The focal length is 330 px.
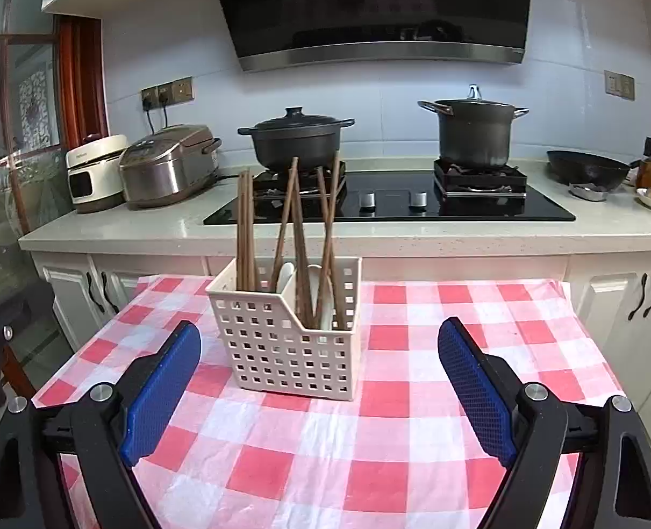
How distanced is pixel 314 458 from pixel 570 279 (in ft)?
1.929

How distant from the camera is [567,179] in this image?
772 millimetres

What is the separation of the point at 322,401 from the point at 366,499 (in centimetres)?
13.6

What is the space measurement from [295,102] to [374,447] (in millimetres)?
1035

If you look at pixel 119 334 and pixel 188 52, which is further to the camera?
pixel 188 52

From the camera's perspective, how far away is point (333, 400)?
362 millimetres

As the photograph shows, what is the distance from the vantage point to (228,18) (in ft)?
2.451

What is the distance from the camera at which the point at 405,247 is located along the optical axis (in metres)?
0.547

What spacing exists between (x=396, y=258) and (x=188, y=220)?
1.558 ft

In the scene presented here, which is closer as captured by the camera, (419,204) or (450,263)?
(450,263)

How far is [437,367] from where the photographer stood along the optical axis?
391 millimetres

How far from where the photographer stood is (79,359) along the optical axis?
16.55 inches

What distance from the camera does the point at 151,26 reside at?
0.930 metres

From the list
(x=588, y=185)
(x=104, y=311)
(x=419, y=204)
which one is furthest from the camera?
(x=104, y=311)

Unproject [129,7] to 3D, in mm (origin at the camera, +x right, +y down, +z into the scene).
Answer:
(-827, -1054, 886)

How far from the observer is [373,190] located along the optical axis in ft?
2.614

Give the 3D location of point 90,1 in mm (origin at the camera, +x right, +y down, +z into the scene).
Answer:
(-929, -1002, 727)

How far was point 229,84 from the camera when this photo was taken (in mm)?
1018

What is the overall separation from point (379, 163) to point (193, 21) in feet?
2.889

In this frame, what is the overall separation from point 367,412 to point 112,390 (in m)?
0.316

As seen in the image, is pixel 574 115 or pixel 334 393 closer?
pixel 334 393

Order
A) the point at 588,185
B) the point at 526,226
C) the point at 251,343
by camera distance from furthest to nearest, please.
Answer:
the point at 588,185 → the point at 526,226 → the point at 251,343

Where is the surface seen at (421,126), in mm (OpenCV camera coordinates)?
(317, -447, 991)
